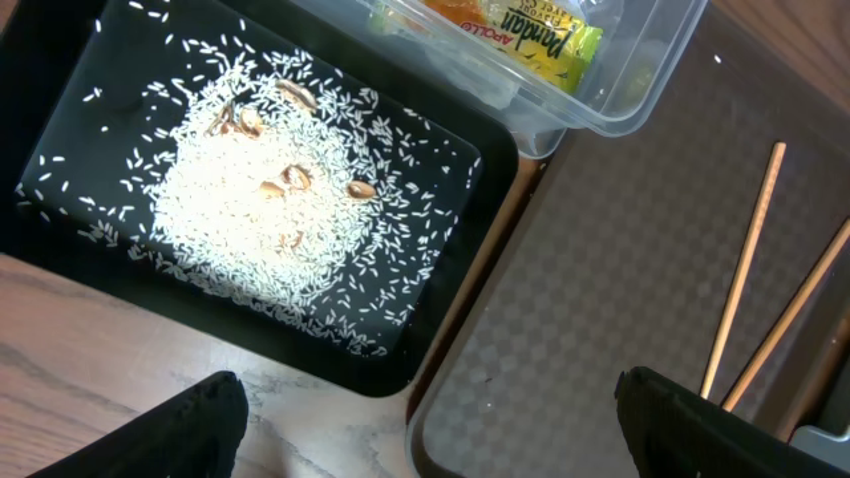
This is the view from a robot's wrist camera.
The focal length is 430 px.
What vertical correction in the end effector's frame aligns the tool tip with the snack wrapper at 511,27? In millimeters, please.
Shift 74 millimeters up.

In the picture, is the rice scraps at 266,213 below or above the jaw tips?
The rice scraps at 266,213 appears above the jaw tips in the picture.

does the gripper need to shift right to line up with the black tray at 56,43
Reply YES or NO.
NO

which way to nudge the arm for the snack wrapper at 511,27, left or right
Confirmed: right.

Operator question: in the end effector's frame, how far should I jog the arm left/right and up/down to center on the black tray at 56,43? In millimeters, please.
The gripper should go 207 millimeters left and 66 millimeters up.

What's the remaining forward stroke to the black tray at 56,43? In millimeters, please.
About 191 millimeters.

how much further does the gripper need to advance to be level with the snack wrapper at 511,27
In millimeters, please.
222 millimeters or so.

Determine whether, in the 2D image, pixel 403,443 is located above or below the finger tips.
Pixel 403,443 appears below the finger tips in the 2D image.

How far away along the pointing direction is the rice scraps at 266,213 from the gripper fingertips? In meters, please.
Approximately 0.187 meters.

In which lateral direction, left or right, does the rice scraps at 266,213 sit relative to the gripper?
Left, I think.

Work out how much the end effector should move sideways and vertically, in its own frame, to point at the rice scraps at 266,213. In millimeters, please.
Go 104 millimeters left and 35 millimeters down.

